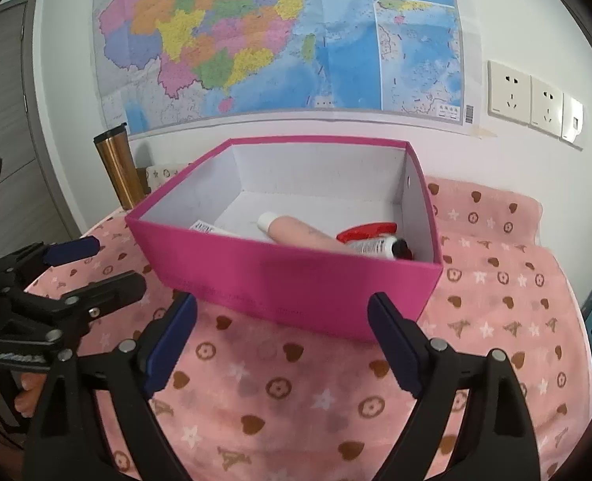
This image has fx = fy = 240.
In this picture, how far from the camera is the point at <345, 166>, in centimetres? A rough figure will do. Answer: 35 centimetres
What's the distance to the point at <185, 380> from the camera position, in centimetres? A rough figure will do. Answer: 18 centimetres
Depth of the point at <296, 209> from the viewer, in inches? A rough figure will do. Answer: 15 inches
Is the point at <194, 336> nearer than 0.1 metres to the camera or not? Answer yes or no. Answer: No
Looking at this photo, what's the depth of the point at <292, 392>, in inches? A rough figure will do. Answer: 7 inches
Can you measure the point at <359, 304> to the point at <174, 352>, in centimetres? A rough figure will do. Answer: 13 centimetres
